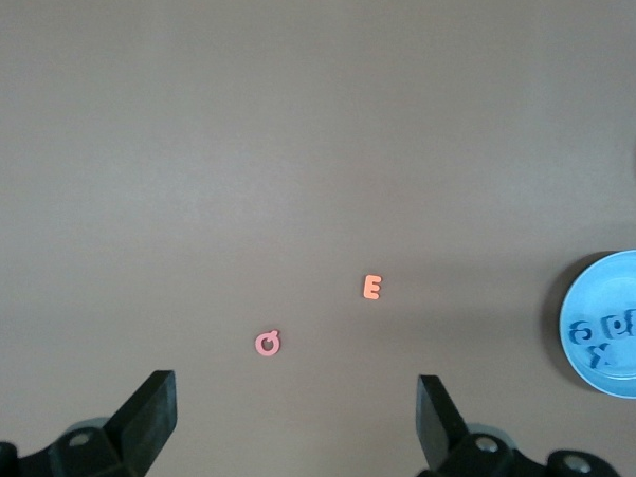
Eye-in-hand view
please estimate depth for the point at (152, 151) It's about 22.2 inches away.
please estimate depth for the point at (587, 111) It's about 21.3 inches away.
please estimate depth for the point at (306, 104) It's about 21.8 inches away.
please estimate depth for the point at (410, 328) It's about 22.1 inches away.
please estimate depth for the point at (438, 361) It's about 22.2 inches away.
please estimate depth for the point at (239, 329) It's about 22.5 inches away.
